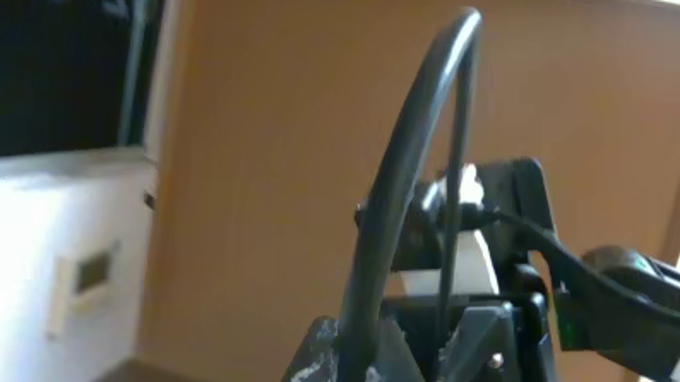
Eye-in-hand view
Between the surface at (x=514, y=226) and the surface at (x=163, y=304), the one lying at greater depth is the surface at (x=163, y=304).
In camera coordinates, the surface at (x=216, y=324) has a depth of 104.1 centimeters.
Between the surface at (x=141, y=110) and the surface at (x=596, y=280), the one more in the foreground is the surface at (x=596, y=280).
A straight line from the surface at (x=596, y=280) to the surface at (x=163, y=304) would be 89.8 centimeters long.
